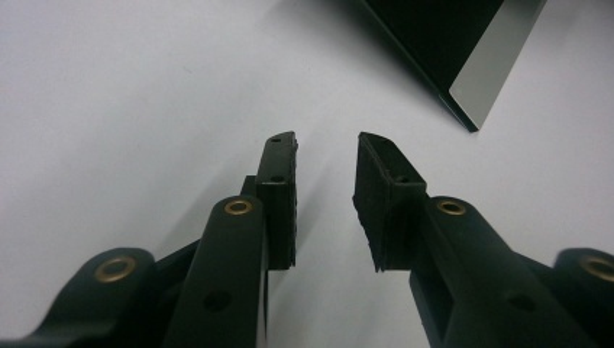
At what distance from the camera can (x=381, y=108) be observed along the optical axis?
0.16m

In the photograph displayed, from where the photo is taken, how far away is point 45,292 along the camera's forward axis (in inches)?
4.03

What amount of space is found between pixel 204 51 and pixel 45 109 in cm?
7.0

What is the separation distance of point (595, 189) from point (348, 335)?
0.17 meters

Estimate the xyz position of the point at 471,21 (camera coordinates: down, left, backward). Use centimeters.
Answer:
(-9.8, -10.5, -20.0)

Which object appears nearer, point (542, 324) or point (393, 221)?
point (542, 324)

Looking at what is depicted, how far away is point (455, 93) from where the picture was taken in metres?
0.18

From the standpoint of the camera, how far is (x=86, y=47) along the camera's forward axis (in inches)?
5.48

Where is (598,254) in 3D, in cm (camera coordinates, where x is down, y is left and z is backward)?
(1.7, -6.0, -6.5)

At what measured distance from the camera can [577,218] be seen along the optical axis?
165 millimetres

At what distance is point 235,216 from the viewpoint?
7.4 cm

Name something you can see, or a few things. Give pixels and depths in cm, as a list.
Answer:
- panel [464,65]: 18.6 cm

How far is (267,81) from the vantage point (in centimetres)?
15.3

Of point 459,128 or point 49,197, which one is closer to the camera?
point 49,197

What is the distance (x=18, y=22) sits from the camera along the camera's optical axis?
13.6 centimetres

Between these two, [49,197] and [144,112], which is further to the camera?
[144,112]

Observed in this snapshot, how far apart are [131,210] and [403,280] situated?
112mm

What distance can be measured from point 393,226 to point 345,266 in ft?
0.17
